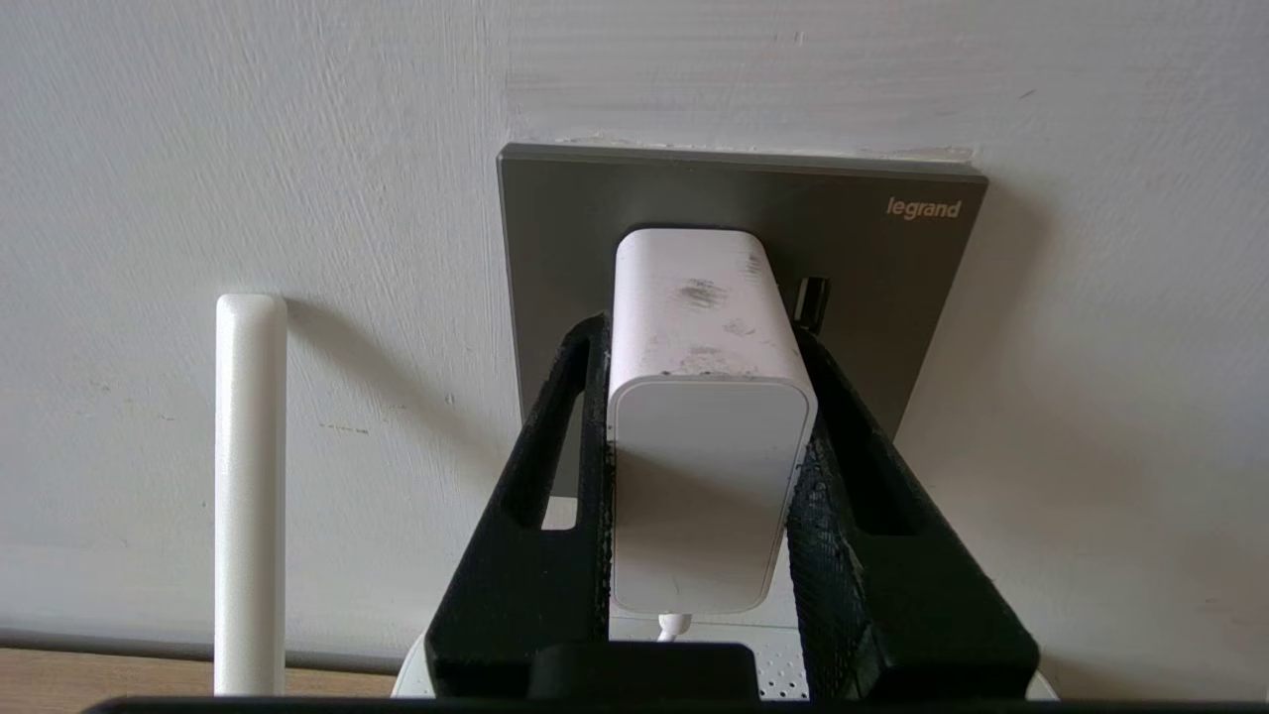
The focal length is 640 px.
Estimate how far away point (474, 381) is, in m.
0.160
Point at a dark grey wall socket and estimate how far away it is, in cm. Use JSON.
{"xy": [861, 221], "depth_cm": 11.9}
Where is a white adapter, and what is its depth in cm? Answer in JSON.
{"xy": [711, 395], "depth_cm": 9.1}
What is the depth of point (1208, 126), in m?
0.111
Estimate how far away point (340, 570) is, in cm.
21.2
